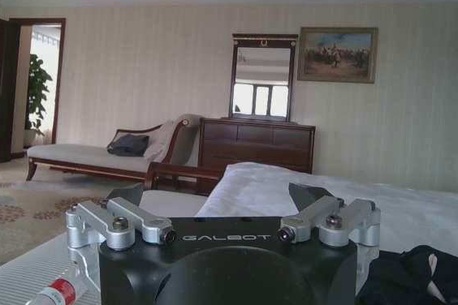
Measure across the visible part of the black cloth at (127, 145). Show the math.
Real size ~ 25.8 cm
Endpoints: (127, 134), (127, 156)
Size in the image = 156 - 134 = 22 px
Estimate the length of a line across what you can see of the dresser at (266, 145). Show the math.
Real size ~ 114.6 cm
Endpoints: (199, 143), (313, 147)
Size in the image = sqrt((313 - 199)**2 + (147 - 143)**2) = 114 px
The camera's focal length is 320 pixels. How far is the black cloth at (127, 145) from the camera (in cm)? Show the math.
Depth = focal length * real size / size in the image = 320 * 25.8 / 22 = 375.3 cm
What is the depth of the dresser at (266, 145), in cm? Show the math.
Depth = focal length * real size / size in the image = 320 * 114.6 / 114 = 321.7 cm
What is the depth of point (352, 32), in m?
3.508
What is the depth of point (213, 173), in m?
1.847
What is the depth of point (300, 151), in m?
3.163
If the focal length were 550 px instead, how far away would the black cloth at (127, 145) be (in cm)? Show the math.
Depth = focal length * real size / size in the image = 550 * 25.8 / 22 = 645.0 cm
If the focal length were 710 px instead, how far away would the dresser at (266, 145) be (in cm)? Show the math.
Depth = focal length * real size / size in the image = 710 * 114.6 / 114 = 713.7 cm
